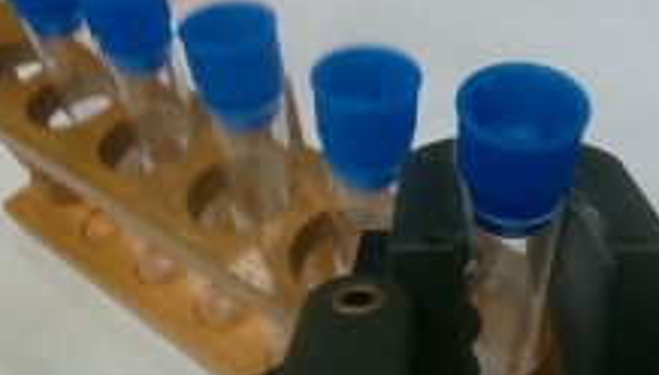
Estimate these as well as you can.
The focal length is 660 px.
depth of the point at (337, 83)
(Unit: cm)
I'd say 8.4 centimetres.
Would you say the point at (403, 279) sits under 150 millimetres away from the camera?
Yes.
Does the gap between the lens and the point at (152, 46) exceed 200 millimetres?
No.
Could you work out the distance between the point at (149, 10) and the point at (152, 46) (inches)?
Around 0.3 inches.
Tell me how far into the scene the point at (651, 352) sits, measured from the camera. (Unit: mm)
About 74 millimetres from the camera.
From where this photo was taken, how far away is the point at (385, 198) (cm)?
Around 9.1 centimetres.
